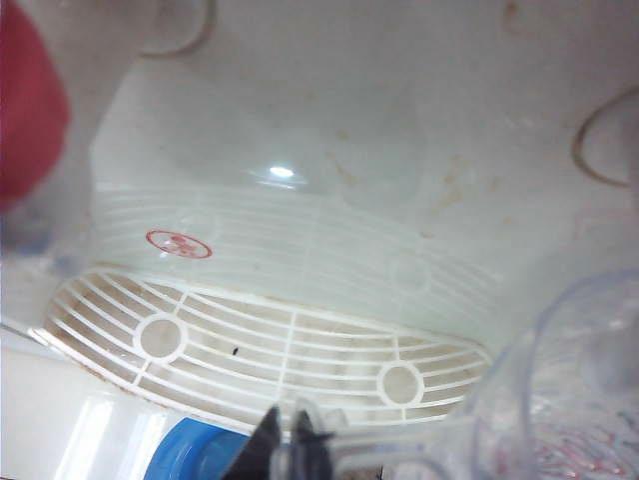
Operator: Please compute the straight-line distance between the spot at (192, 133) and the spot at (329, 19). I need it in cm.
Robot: 4.9 centimetres
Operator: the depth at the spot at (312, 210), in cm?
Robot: 13.6 centimetres
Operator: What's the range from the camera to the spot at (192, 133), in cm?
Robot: 10.9 centimetres
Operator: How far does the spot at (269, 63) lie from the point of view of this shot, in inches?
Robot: 3.3 inches
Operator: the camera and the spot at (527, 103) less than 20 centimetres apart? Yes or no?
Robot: yes
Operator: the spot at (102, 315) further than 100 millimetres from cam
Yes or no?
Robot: yes
